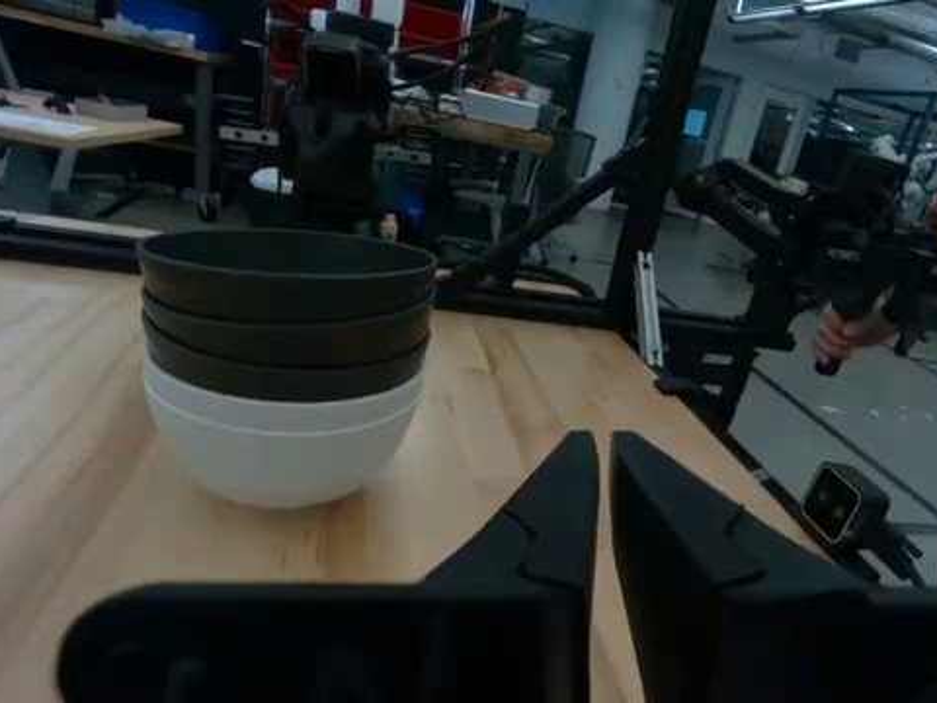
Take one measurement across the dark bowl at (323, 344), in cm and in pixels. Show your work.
True size ≈ 12.5 cm
Opposite edges: (158, 329), (427, 332)
Size in the image = √((427 - 158)² + (332 - 329)²) = 269 px
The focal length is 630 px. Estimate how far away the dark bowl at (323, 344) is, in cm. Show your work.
Depth = focal length × true size / size in the image = 630 × 12.5 / 269 = 29.3 cm
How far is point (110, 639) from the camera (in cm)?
3.5
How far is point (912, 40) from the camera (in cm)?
480.7
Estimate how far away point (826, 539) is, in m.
0.444
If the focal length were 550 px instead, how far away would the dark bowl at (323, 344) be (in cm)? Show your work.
Depth = focal length × true size / size in the image = 550 × 12.5 / 269 = 25.6 cm
